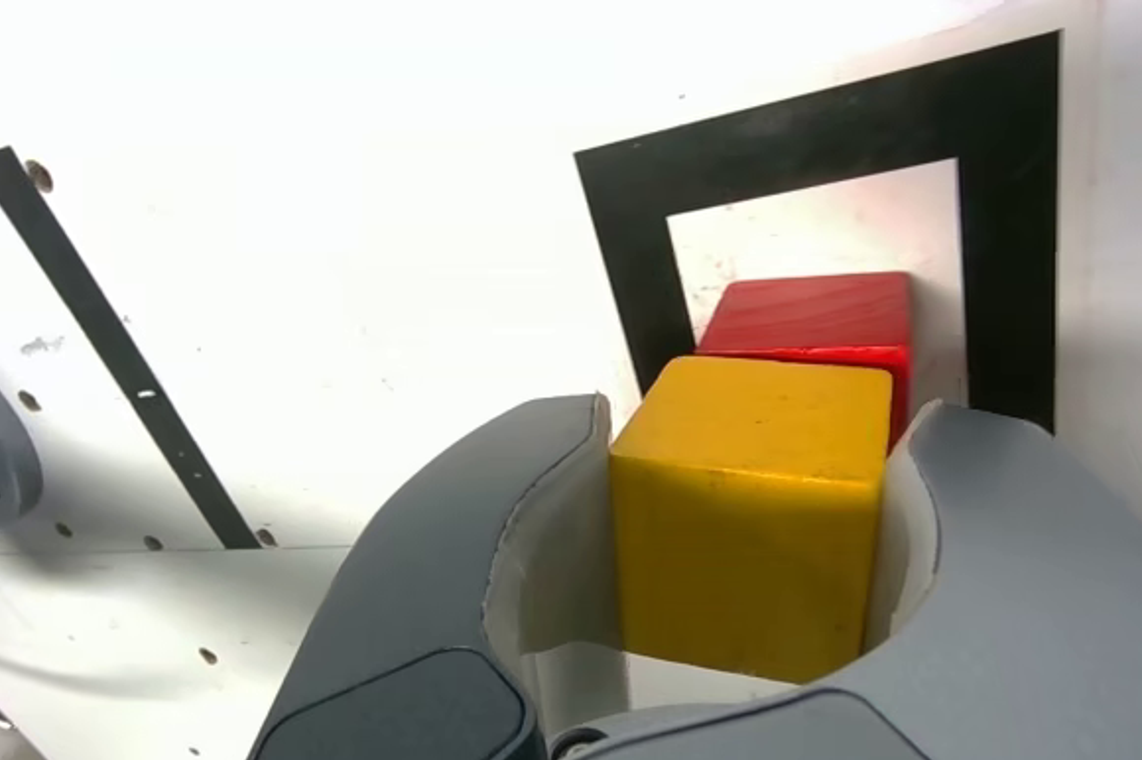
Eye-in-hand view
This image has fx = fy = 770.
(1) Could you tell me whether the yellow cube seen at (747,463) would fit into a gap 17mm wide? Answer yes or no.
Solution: no
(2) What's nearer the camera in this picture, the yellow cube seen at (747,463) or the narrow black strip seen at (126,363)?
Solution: The nearer one is the yellow cube.
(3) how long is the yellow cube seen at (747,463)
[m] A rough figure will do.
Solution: Roughly 0.05m.
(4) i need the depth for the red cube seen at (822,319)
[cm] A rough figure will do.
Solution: Its depth is about 15cm.
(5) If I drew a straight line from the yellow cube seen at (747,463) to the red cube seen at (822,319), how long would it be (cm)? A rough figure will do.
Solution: Straight line: 6cm.
